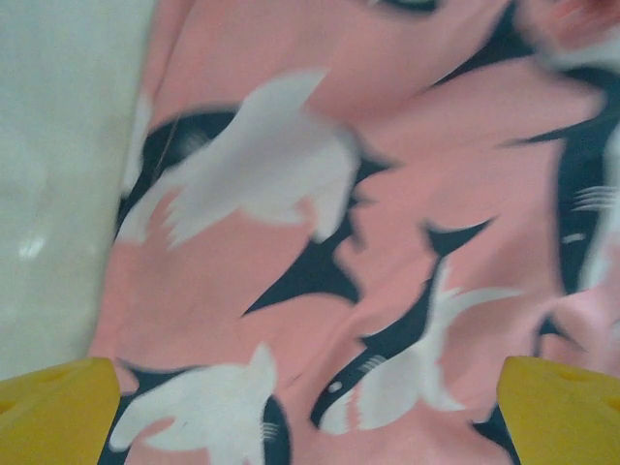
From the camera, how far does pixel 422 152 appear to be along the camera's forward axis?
6.71 inches

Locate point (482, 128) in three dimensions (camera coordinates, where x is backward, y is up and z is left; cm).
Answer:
(-17.3, 4.8, -8.2)

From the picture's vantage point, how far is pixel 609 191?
7.59 inches

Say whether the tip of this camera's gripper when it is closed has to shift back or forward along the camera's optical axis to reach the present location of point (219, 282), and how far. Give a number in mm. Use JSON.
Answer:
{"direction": "forward", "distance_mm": 78}

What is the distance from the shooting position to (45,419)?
0.227 feet

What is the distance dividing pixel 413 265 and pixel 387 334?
41mm

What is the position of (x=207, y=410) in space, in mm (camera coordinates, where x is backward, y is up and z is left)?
(-199, -93, 51)

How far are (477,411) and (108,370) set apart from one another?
0.22m

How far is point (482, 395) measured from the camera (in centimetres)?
22.8

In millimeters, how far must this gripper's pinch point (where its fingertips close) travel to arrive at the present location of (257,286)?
87

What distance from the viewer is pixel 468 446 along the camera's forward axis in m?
0.23

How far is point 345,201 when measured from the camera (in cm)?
17.0

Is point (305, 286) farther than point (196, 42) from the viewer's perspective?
Yes

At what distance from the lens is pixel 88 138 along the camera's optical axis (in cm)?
13.5

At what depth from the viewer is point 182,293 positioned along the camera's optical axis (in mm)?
168

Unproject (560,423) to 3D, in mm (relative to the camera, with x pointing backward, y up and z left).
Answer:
(-73, -37, -49)

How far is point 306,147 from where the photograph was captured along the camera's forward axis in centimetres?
15.6

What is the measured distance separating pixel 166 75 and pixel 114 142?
0.101 feet

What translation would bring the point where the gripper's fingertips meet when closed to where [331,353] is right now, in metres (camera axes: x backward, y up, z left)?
(-0.113, -0.029, -0.014)

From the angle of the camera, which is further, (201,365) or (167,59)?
(201,365)

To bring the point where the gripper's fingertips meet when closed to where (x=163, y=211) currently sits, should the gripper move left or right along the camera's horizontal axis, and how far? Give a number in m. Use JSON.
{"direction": "left", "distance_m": 0.057}

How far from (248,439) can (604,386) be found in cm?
18.6

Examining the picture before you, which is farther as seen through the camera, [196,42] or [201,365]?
[201,365]

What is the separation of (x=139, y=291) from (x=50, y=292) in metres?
0.03

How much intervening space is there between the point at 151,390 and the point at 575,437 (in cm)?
17.3
